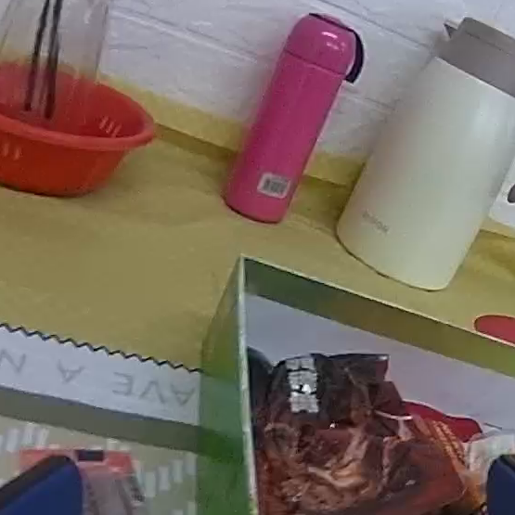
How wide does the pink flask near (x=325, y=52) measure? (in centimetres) It's about 6.0 centimetres across.
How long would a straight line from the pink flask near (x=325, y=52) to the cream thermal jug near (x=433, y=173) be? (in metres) Close to 0.151 metres.
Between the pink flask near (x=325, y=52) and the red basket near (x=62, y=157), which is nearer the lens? Looks like the red basket.
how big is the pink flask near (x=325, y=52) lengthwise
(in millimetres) Somewhere around 200 millimetres.
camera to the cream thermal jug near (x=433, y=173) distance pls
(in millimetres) Somewhere near 634 millimetres.
